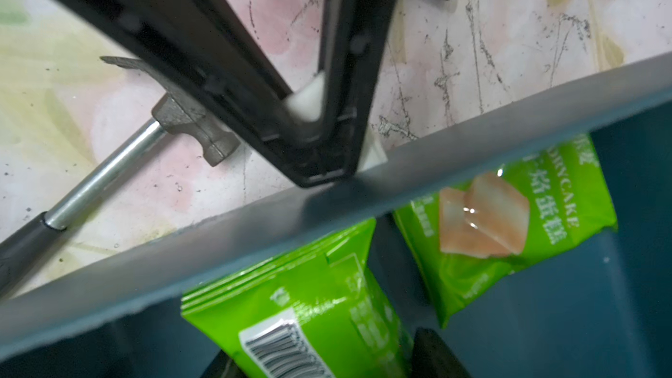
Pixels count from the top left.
Tell me how the hand must move, in its own frame, to be at the green packet at pixel (313,347). In millimeters, please. Format: JSON Positive means right and up and forward. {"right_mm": -4, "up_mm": 18, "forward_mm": -12}
